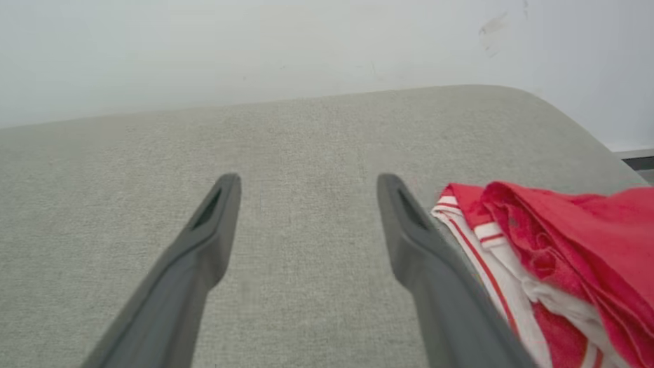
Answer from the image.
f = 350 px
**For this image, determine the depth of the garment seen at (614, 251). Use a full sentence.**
The z-distance from the camera to the garment seen at (614, 251) is 18.9 centimeters.

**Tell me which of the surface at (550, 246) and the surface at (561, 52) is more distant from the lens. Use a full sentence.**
Ranking the surface at (550, 246) and the surface at (561, 52) by depth, the farther comes out as the surface at (561, 52).

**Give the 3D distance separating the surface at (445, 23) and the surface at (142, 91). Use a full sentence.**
The Euclidean distance from the surface at (445, 23) to the surface at (142, 91) measures 56.0 centimeters.

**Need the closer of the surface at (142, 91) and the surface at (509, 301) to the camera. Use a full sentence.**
In the comparison between the surface at (142, 91) and the surface at (509, 301), the closer to the camera is the surface at (509, 301).

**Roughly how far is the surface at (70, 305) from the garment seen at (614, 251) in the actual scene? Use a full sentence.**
The distance separating the surface at (70, 305) and the garment seen at (614, 251) is roughly 33.0 centimeters.

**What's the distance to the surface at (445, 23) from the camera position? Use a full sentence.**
Along the camera's viewing axis, the surface at (445, 23) is 57.9 centimeters out.

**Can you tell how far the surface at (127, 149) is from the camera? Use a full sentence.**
The z-distance from the camera to the surface at (127, 149) is 36.3 centimeters.

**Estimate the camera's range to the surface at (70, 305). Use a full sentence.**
In this image, the depth of the surface at (70, 305) is roughly 22.0 centimeters.

